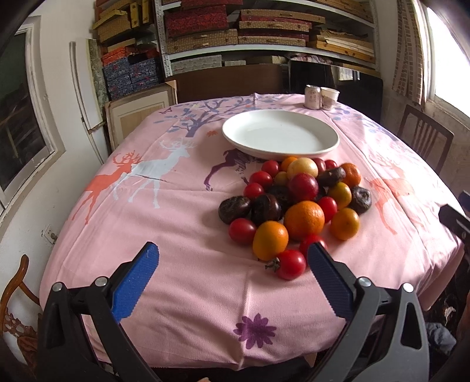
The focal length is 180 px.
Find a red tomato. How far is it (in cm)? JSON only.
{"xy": [242, 230], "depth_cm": 18.7}
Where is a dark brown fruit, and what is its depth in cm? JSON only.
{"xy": [235, 207], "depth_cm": 20.9}
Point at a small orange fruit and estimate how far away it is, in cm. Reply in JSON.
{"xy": [304, 219], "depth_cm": 16.9}
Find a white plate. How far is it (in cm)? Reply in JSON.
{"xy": [265, 134], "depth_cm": 40.1}
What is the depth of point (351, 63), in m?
1.025
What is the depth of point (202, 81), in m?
1.170
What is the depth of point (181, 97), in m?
1.224
